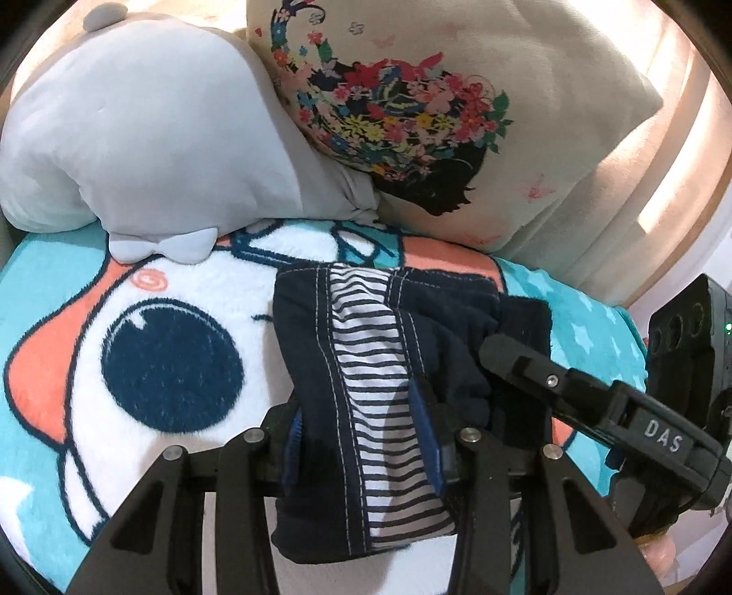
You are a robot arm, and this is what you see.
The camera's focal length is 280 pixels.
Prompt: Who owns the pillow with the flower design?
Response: I can't tell from the photo who owns that pillow.

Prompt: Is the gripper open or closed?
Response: Open, with its jaws apart.

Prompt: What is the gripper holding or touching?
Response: It appears to be touching or holding a folded dark garment with a black-and-white striped panel.

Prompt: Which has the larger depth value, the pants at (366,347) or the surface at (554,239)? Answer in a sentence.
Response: The surface at (554,239) is further.

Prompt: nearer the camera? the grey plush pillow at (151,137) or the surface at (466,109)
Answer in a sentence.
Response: The grey plush pillow at (151,137) is in front.

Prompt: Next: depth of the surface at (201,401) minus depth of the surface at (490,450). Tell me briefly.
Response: By about 6.9cm.

